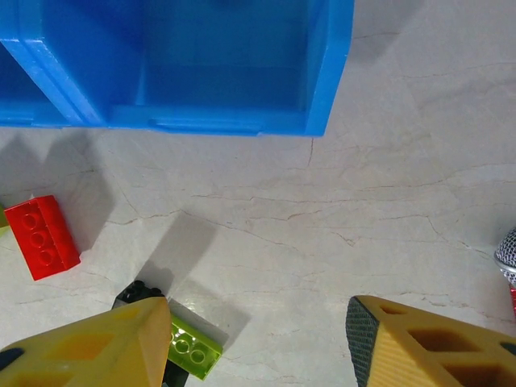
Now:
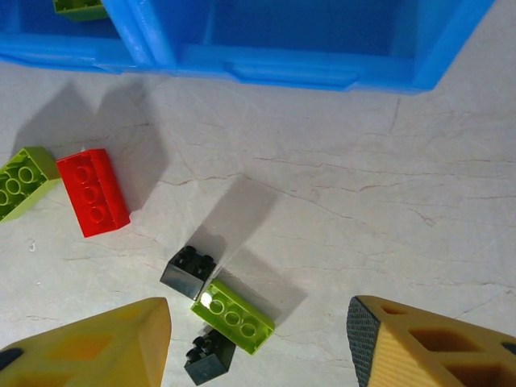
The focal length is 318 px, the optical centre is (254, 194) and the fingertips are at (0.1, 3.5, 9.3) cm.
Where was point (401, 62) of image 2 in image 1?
[296, 114]
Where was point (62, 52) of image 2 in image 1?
[3, 114]
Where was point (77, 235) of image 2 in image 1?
[28, 279]
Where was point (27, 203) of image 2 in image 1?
out of view
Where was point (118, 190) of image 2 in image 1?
[67, 233]
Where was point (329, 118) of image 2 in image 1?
[255, 157]
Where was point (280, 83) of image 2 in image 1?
[204, 132]
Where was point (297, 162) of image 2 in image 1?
[230, 197]
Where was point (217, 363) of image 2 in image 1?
out of view
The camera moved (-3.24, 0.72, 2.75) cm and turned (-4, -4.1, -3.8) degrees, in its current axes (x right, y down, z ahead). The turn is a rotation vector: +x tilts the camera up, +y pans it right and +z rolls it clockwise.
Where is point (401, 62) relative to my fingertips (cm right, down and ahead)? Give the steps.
Same point in image 1: (296, 114)
Lens distortion: small
With the camera's turn undone = (296, 114) rotated by (4, 4.1, 3.8) degrees = (327, 93)
Disparity in x = 327 - 401 = -74 px
Pixels from centre = 327 - 254 = 73 px
Depth = (focal length * move right - pixels from centre * move ahead) / disparity = (318 * (-3.24) - 73 * 2.75) / (-74) = (-1030.32 - 200.75) / (-74) = -1231.07 / (-74) = 16.6 cm
Right of the camera ≈ 7.8 cm
Down from the camera ≈ -7.0 cm
Offset = (right, down, depth) - fingertips = (7.8, -7.0, 16.6) - (0.1, 3.5, 9.3) = (7.7, -10.5, 7.3) cm
Is that point where the fingertips would close? no
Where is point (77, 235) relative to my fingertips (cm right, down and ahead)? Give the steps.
Same point in image 1: (28, 279)
Lens distortion: small
With the camera's turn undone = (28, 279) rotated by (4, 4.1, 3.8) degrees = (59, 239)
Disparity in x = 59 - 77 = -18 px
Pixels from centre = 59 - 254 = -195 px
Depth = (focal length * move right - pixels from centre * move ahead) / disparity = (318 * (-3.24) - (-195) * 2.75) / (-18) = (-1030.32 - (-536.25)) / (-18) = -494.07 / (-18) = 27.4 cm
Right of the camera ≈ -15.4 cm
Down from the camera ≈ 3.6 cm
Offset = (right, down, depth) - fingertips = (-15.4, 3.6, 27.4) - (0.1, 3.5, 9.3) = (-15.5, 0.1, 18.1) cm
Is that point where the fingertips would close? no
